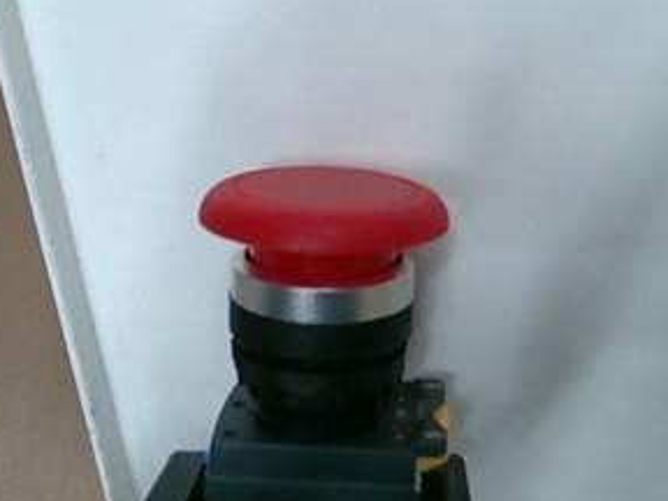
(1) Measure the button near 325,214 to the spot at pixel 478,251, straight line.
Solution: 3.6 centimeters
(2) How far is the spot at pixel 423,70 from me, looking through this camera?
Solution: 15.1 centimeters
(3) Between the spot at pixel 441,22 and the spot at pixel 564,121, what's the distance?
Solution: 2.7 centimeters
(4) Depth of the spot at pixel 478,251 from the viewer?
Solution: 16.0 centimeters
